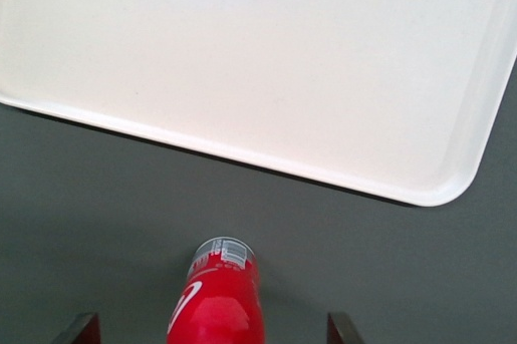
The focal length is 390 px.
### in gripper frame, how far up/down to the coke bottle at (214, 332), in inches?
down by 0.8 in

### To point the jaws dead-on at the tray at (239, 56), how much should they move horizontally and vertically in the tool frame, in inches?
right by 0.5 in and up by 5.1 in

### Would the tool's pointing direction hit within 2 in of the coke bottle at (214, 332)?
yes

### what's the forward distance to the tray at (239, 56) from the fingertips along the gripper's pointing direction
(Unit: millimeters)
143 mm

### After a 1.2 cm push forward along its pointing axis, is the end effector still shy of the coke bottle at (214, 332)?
yes

